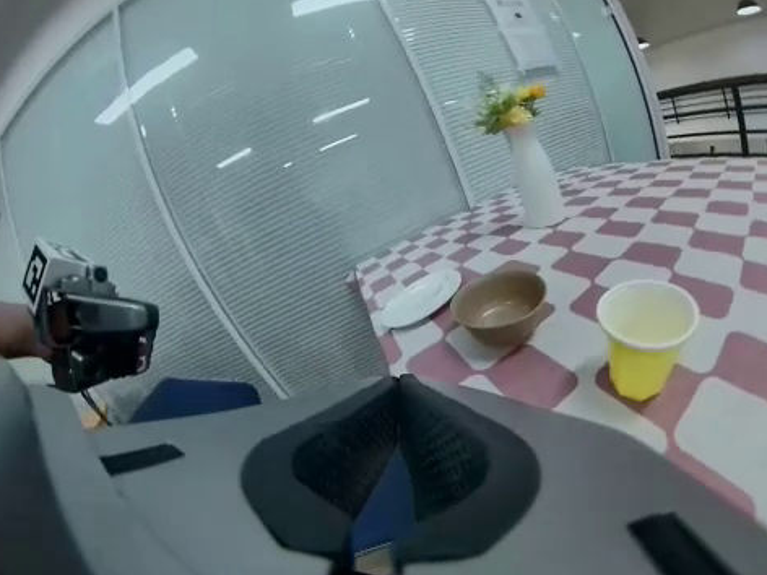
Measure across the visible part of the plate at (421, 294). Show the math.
True span ≈ 17.3 cm
Opposite edges: (384, 324), (459, 275)
Apparent span = √((459 − 384)² + (324 − 275)²) = 90 px
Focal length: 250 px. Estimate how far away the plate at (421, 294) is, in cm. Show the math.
Depth = focal length × true span ÷ apparent span = 250 × 17.3 ÷ 90 = 48.1 cm
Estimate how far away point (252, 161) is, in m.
0.81
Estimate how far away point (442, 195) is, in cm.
101.2
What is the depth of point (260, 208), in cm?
84.7
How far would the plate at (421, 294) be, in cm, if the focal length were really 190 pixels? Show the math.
Depth = focal length × true span ÷ apparent span = 190 × 17.3 ÷ 90 = 36.5 cm
